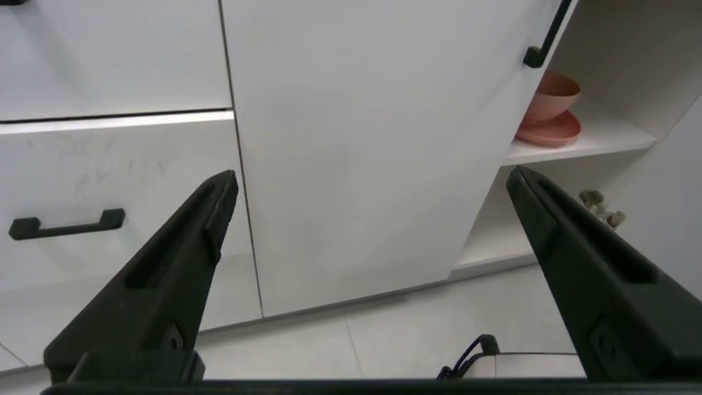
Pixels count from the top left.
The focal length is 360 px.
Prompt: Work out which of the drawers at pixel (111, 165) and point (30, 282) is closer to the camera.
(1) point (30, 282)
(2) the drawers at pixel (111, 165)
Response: 2

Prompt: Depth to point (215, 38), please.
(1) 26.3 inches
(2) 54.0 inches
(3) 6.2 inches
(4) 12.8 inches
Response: 4

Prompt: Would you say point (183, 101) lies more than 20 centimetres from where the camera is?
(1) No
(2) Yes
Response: 2

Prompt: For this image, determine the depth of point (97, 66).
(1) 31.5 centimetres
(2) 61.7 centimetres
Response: 1

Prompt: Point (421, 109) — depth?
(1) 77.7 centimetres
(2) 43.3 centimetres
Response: 2

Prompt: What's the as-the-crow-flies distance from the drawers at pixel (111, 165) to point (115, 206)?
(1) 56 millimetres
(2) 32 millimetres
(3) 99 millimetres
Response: 1

